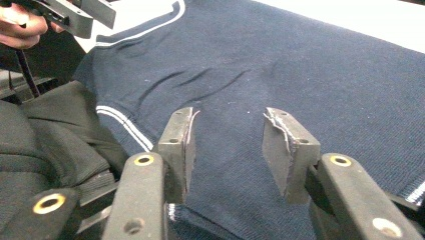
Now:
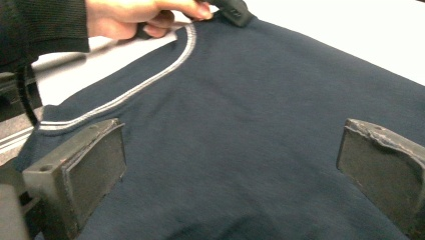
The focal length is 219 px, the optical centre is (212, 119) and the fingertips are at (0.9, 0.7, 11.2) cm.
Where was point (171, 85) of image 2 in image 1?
[170, 28]
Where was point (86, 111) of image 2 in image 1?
[120, 39]
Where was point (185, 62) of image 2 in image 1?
[179, 19]
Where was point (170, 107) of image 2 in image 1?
[170, 38]
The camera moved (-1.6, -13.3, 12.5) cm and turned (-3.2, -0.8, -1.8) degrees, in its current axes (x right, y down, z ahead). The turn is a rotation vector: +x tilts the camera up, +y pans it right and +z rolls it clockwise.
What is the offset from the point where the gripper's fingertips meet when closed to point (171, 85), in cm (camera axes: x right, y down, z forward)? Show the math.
Same point in image 1: (170, 28)
Lens distortion: small
Corrected for the turn = (170, 28) rotated by (3.2, 0.8, 1.8) degrees = (175, 12)
Shift in y = 12 − 85 = -73 px
Pixels from centre = 12 − 119 = -107 px
Depth = (focal length × move down − pixels from centre × move ahead) ÷ shift = (219 × (-13.3) − (-107) × 12.5) ÷ (-73) = (-2912.7 − (-1337.5)) ÷ (-73) = -1575.2 ÷ (-73) = 21.6 cm
Right of the camera = (x − centre x) × depth ÷ focal length = (171 − 212) × 21.6 ÷ 219 = -4.0 cm
Down from the camera = (y − centre y) × depth ÷ focal length = (85 − 119) × 21.6 ÷ 219 = -3.4 cm
Offset = (right, down, depth) − fingertips = (-4.0, -3.4, 21.6) − (0.9, 0.7, 11.2) = (-4.9, -4.1, 10.4) cm
If I closed now, would that point be between the fingertips? no
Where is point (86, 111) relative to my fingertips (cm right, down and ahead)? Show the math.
Same point in image 1: (120, 39)
Lens distortion: small
Corrected for the turn = (120, 39) rotated by (3.2, 0.8, 1.8) degrees = (124, 22)
Shift in y = 22 − 111 = -89 px
Pixels from centre = 22 − 119 = -97 px
Depth = (focal length × move down − pixels from centre × move ahead) ÷ shift = (219 × (-13.3) − (-97) × 12.5) ÷ (-89) = (-2912.7 − (-1212.5)) ÷ (-89) = -1700.2 ÷ (-89) = 19.1 cm
Right of the camera ≈ -11.1 cm
Down from the camera ≈ -0.8 cm
Offset = (right, down, depth) − fingertips = (-11.1, -0.8, 19.1) − (0.9, 0.7, 11.2) = (-12.0, -1.5, 7.9) cm
If I closed now, would that point be between the fingertips? no
